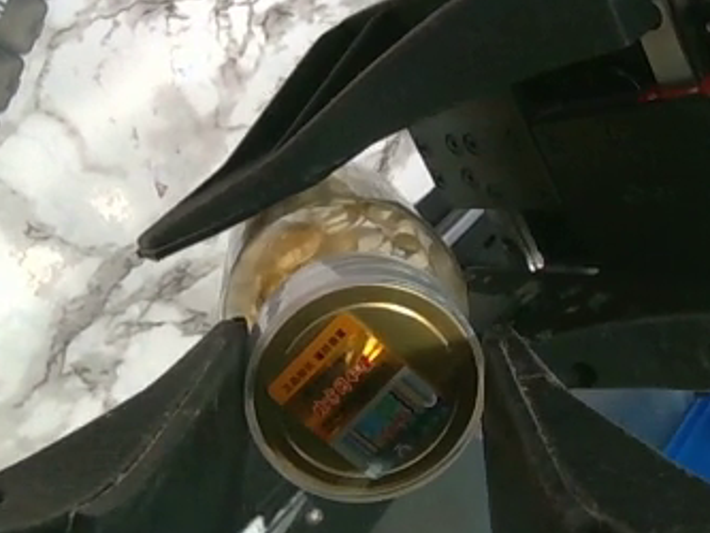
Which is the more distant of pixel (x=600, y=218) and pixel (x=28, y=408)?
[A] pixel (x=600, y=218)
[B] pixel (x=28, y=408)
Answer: [B]
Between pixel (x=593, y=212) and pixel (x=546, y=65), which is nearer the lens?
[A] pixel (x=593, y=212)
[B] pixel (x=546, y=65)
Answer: [B]
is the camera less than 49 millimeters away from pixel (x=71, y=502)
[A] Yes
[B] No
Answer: [B]
